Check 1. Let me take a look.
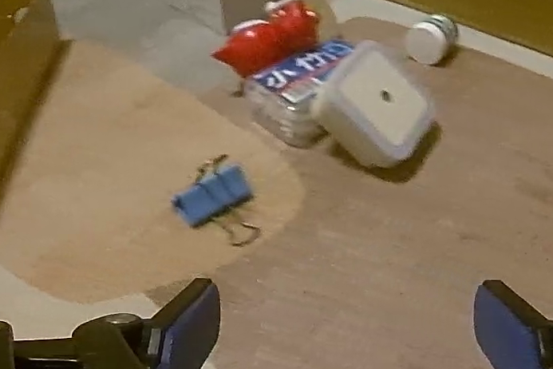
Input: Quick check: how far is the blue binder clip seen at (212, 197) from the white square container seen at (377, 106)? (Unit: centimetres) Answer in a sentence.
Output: Measured in 3D, the distance from the blue binder clip seen at (212, 197) to the white square container seen at (377, 106) is 10.5 cm.
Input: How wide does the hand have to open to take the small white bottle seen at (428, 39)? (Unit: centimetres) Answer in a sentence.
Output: The real width of the small white bottle seen at (428, 39) is roughly 3.7 cm.
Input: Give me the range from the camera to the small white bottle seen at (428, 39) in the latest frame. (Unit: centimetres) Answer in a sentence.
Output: The depth at the small white bottle seen at (428, 39) in the latest frame is 43.0 cm.
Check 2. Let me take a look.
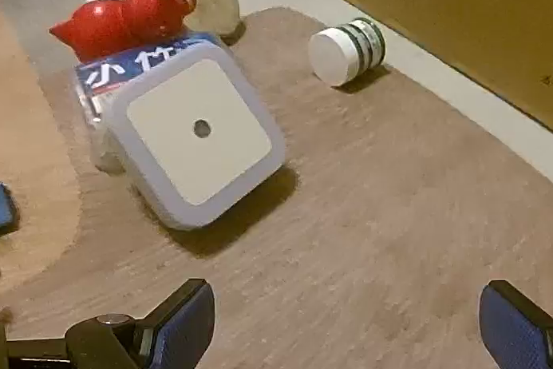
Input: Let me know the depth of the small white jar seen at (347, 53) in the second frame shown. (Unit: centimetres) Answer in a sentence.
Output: The camera is separated from the small white jar seen at (347, 53) in the second frame shown by 30.9 cm.
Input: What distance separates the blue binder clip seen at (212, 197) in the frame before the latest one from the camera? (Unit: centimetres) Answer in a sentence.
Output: The blue binder clip seen at (212, 197) in the frame before the latest one is at a depth of 32.4 cm.
